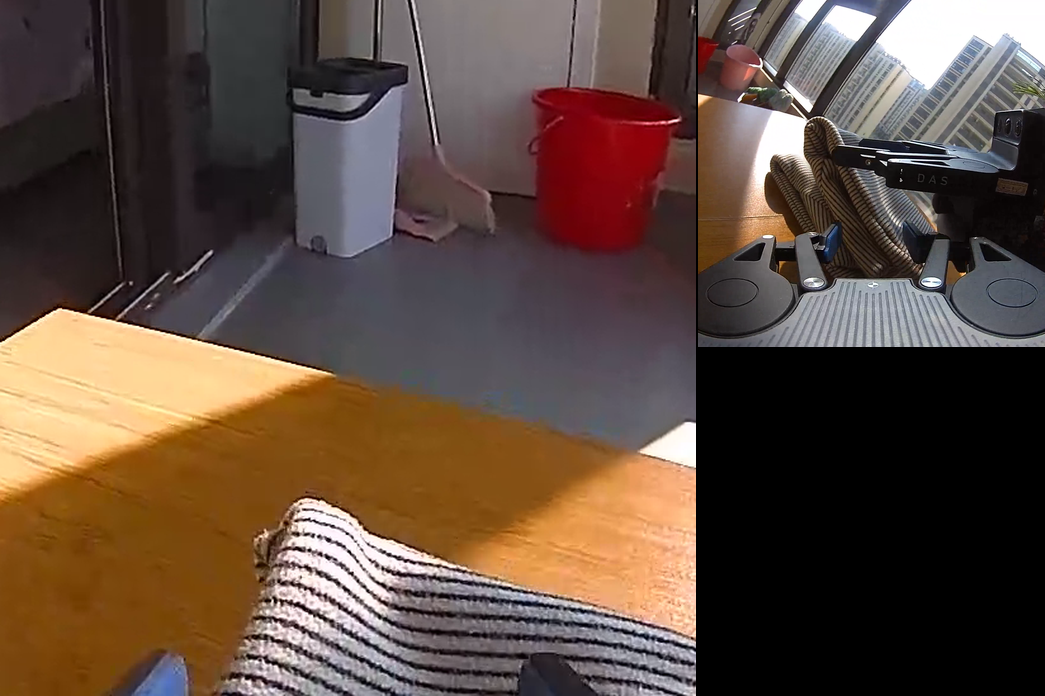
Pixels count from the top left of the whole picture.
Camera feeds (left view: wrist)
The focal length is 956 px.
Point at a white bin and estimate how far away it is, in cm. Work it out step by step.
Location: (346, 156)
Opposite edges: (332, 255), (350, 60)
Apparent span = √((350 − 332)² + (255 − 60)²) = 196 px
True span ≈ 40.8 cm
Distance from the camera = focal length × true span ÷ apparent span = 956 × 40.8 ÷ 196 = 199.0 cm
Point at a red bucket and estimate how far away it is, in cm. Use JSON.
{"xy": [597, 162], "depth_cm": 193.4}
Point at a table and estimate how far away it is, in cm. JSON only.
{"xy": [83, 505], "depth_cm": 37.3}
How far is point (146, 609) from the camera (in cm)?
32.4
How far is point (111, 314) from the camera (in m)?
1.572
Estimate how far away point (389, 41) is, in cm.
209.2
